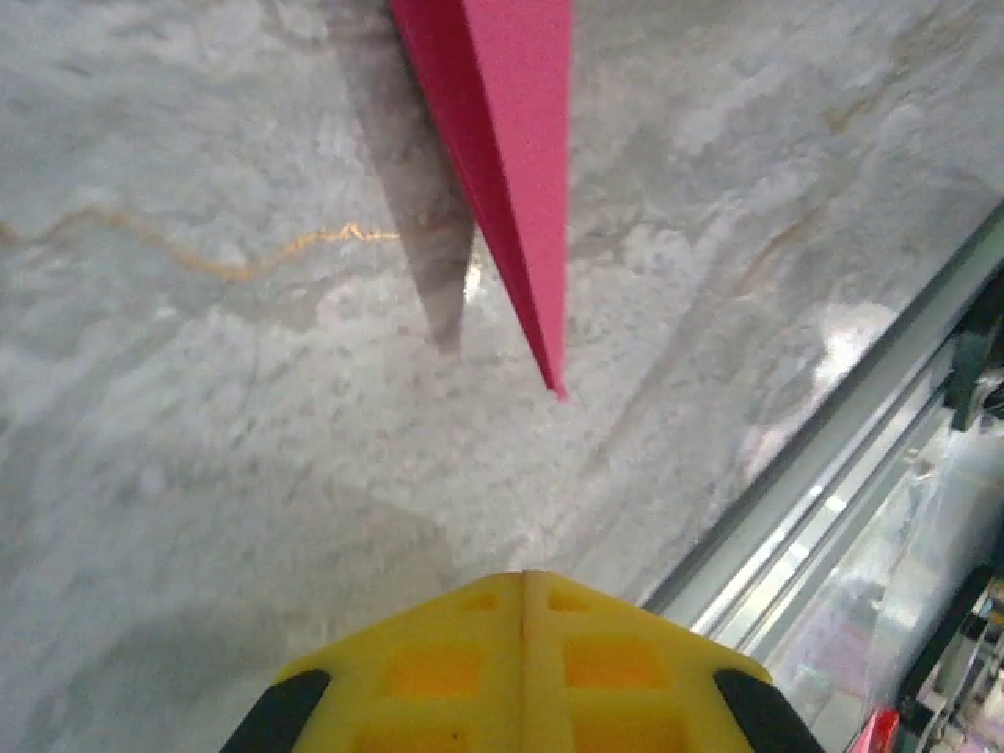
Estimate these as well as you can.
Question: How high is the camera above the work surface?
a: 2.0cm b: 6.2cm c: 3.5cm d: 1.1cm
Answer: b: 6.2cm

